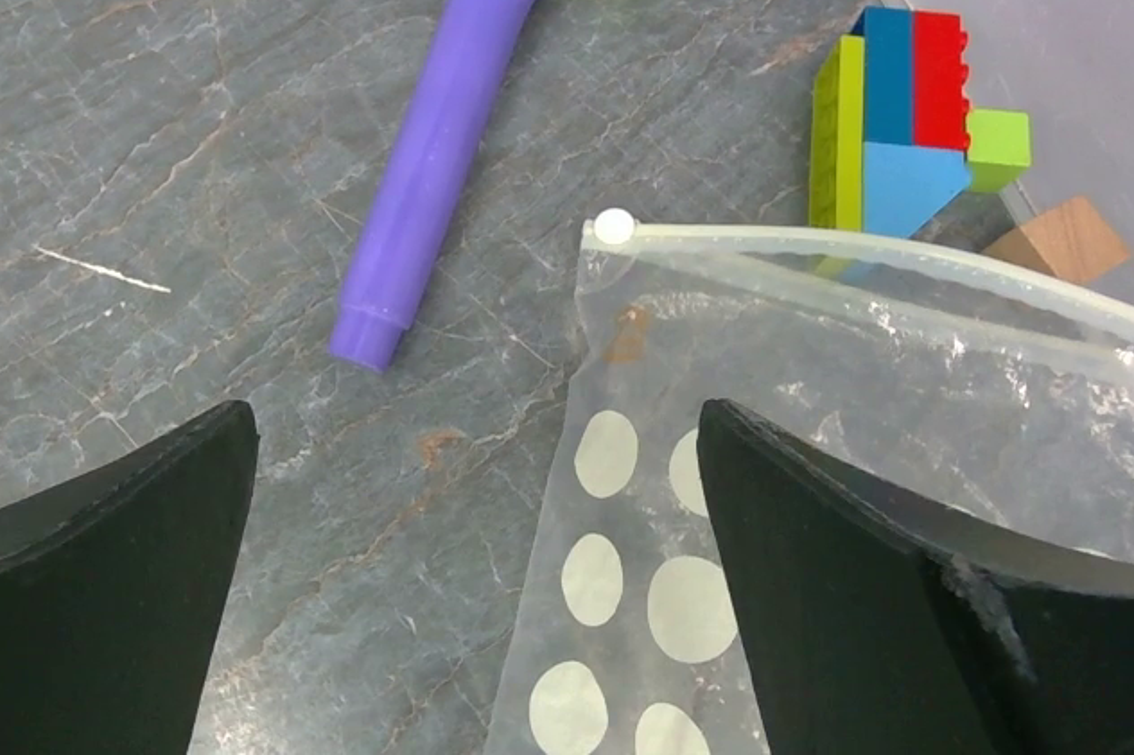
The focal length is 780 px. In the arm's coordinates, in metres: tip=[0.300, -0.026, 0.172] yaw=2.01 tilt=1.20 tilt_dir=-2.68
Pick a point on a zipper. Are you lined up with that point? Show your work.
Zipper: at (894, 262)
Where the gripper would land if lowered straight down: (504, 497)
Offset right in the image ≈ 0.145 m
Offset up in the image ≈ 0.080 m
Image right, in the arm's axes = (cos(yaw), sin(yaw)) = (cos(2.01), sin(2.01)) = (-0.425, 0.905)
Image up, in the arm's axes = (-sin(yaw), cos(yaw)) = (-0.905, -0.425)
Move = offset right · image right + offset up · image up = 0.145 · (-0.425, 0.905) + 0.080 · (-0.905, -0.425) = (-0.134, 0.097) m
New position = tip + move = (0.300, -0.026) + (-0.134, 0.097) = (0.166, 0.071) m
Distance to move = √((-0.134)² + 0.097²) = 0.165 m
Lined up (within 0.02 m)? 0.165 ≥ 0.02, so no
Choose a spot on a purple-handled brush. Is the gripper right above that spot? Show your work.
Purple-handled brush: at (445, 128)
Where the gripper would land if lowered straight down: (504, 497)
Offset right in the image ≈ -0.021 m
Offset up in the image ≈ 0.143 m
Image right, in the arm's axes = (cos(yaw), sin(yaw)) = (cos(2.01), sin(2.01)) = (-0.425, 0.905)
Image up, in the arm's axes = (-sin(yaw), cos(yaw)) = (-0.905, -0.425)
Move = offset right · image right + offset up · image up = -0.021 · (-0.425, 0.905) + 0.143 · (-0.905, -0.425) = (-0.120, -0.080) m
New position = tip + move = (0.300, -0.026) + (-0.120, -0.080) = (0.180, -0.106) m
Distance to move = √((-0.120)² + (-0.080)²) = 0.144 m
Lined up (within 0.02 m)? 0.144 ≥ 0.02, so no
